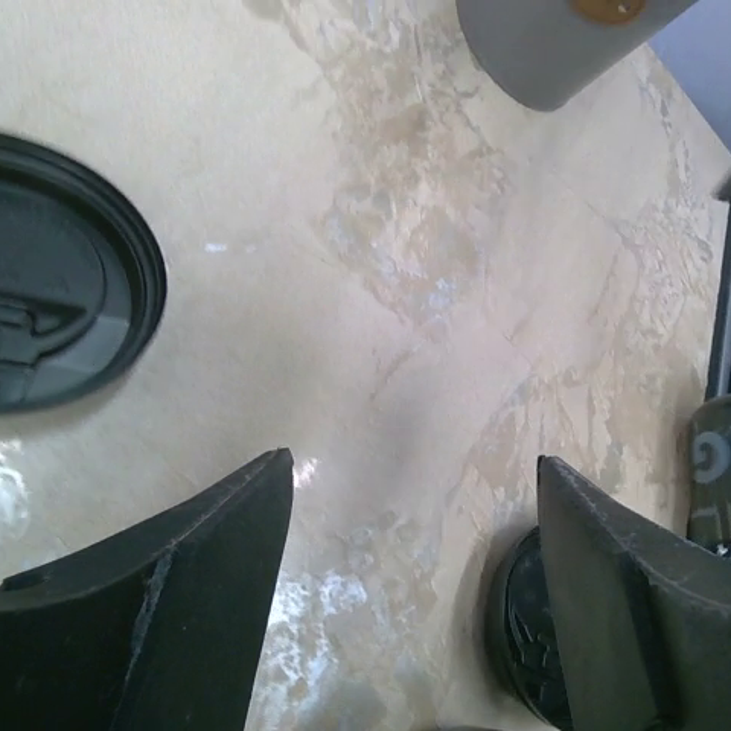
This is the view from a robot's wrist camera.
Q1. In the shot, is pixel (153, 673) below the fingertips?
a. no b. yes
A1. b

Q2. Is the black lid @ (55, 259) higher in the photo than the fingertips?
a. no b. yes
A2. b

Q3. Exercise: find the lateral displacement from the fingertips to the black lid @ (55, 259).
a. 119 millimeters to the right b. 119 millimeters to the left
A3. b

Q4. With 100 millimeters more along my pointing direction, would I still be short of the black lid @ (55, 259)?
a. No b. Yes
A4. a

